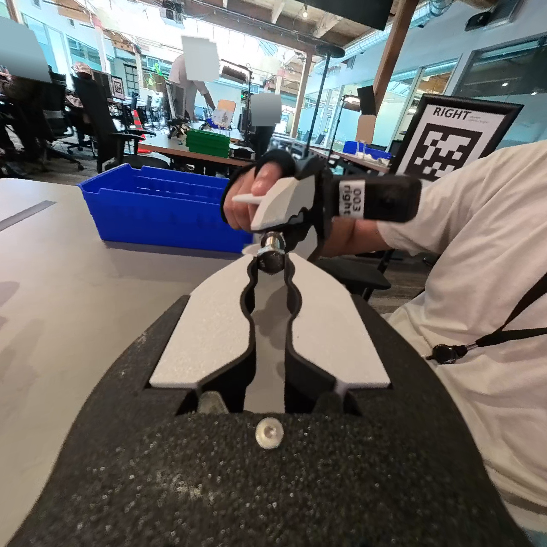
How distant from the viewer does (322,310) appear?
0.086 metres

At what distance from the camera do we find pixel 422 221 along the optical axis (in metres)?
0.407

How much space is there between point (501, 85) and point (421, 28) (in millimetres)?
1859

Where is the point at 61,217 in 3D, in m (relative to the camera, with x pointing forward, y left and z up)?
(0.480, 0.442, 0.118)

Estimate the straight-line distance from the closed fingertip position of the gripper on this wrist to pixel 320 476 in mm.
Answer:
111

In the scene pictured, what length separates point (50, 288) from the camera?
31.3 centimetres

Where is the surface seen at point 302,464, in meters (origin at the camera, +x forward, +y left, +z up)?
(0.045, -0.006, -0.037)

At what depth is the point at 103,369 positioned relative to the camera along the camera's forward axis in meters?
0.236

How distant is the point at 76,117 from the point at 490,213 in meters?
5.040

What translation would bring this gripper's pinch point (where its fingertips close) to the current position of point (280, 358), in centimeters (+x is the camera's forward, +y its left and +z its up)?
(14.2, -1.0, -11.5)

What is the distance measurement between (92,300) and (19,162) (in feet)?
11.674

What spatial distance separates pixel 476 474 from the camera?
0.153 feet

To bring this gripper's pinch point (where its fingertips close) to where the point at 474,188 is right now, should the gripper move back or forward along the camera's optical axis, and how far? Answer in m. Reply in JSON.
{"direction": "forward", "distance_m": 0.223}

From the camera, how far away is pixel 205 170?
75.51 inches

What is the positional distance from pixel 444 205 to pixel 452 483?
458 mm

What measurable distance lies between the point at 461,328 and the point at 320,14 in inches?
258.55

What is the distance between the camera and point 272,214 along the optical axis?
151 millimetres

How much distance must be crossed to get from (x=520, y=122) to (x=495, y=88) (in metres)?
0.638

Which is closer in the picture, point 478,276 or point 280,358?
point 280,358

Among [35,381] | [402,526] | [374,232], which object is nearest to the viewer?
[402,526]

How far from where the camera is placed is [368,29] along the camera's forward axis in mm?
4297

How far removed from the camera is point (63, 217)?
1.579 feet

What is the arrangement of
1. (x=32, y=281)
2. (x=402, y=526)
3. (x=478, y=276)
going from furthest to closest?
(x=478, y=276), (x=32, y=281), (x=402, y=526)

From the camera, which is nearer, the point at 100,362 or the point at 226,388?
the point at 226,388

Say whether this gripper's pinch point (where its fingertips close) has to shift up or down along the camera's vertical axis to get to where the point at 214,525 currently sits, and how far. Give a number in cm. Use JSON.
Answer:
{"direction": "down", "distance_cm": 5.1}

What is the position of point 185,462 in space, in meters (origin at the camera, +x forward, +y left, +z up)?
(0.045, 0.017, -0.037)

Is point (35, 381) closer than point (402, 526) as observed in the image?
No
